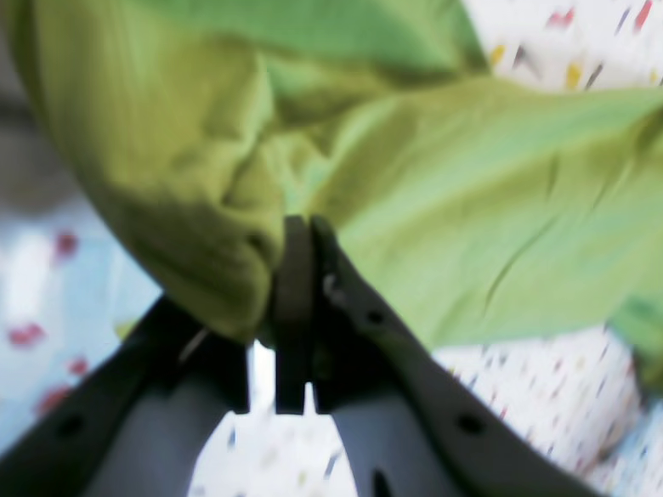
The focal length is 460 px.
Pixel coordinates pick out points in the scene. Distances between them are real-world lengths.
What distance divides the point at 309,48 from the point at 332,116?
0.070ft

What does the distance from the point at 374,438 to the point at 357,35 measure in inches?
4.75

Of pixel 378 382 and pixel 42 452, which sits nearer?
pixel 42 452

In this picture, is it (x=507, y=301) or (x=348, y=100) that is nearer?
(x=348, y=100)

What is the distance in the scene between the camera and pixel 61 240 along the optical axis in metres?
0.113

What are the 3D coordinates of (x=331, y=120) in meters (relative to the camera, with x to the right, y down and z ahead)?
(-0.001, -0.040, 0.150)

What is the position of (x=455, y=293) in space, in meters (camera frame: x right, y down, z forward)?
(0.054, 0.020, 0.212)

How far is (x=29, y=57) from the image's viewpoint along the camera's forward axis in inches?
3.88

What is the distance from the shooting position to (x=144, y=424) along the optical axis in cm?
6.6

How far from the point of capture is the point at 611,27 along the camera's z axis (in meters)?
0.242

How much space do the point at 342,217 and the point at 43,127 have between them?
91 millimetres

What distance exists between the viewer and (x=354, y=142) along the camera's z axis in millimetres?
156

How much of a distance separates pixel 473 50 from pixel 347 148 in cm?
6.8

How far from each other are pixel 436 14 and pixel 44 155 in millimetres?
135

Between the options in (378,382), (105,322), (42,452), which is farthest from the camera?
(105,322)

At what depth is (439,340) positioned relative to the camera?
0.711ft

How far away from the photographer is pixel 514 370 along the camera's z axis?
0.904 feet

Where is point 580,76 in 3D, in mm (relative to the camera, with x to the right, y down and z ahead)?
(117, -82, 239)

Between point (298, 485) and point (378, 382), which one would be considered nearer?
point (378, 382)

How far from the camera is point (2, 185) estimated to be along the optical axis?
102mm

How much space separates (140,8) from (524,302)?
21.3cm

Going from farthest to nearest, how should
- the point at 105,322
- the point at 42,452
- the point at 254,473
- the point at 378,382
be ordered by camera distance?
the point at 254,473, the point at 105,322, the point at 378,382, the point at 42,452

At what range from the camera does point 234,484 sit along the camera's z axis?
169mm
